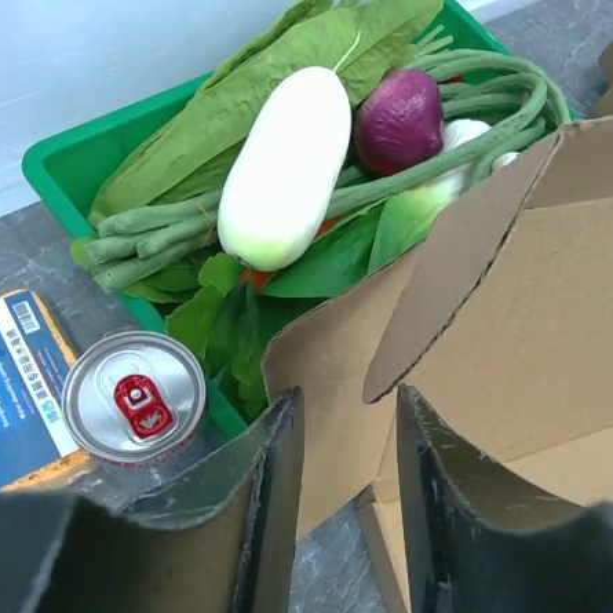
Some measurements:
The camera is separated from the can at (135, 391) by 20.4 cm.
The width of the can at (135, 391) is 5.3 cm.
